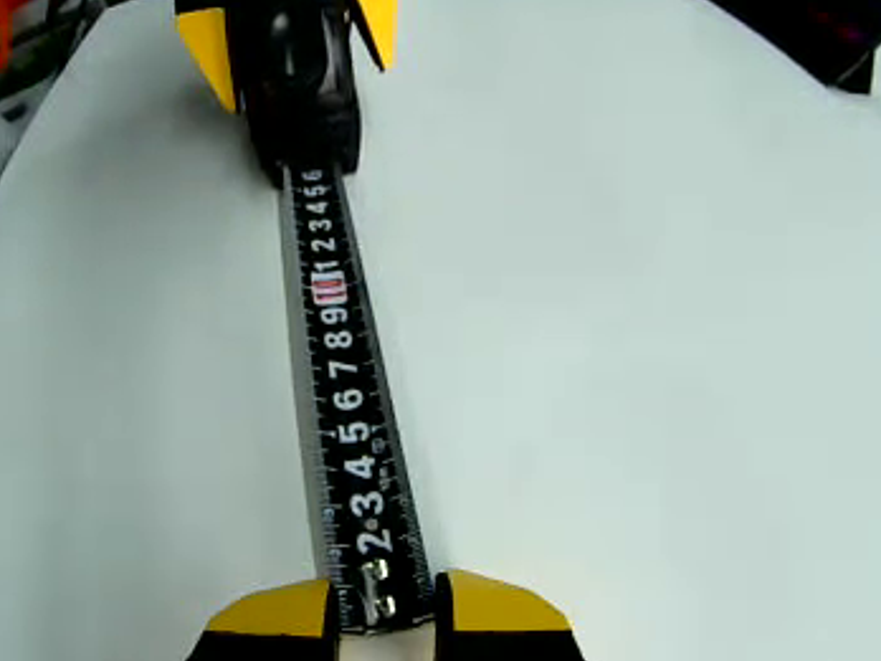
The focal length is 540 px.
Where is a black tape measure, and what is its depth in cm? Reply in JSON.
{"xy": [373, 548], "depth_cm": 11.9}
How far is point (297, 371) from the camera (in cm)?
16.5
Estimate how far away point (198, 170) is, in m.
0.237
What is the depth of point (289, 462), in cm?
15.1
